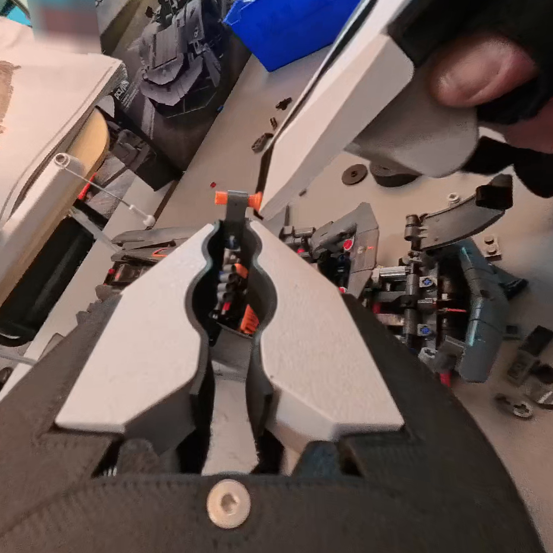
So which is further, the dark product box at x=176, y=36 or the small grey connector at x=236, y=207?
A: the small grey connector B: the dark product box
B
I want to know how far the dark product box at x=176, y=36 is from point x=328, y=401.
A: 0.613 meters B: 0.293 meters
A
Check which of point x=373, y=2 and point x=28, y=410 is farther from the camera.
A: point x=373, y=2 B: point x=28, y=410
A
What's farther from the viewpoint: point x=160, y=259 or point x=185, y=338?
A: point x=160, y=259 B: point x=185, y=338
A
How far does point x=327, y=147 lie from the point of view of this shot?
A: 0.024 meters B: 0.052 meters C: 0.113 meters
C
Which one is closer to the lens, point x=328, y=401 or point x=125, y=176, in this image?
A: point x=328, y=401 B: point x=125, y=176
A
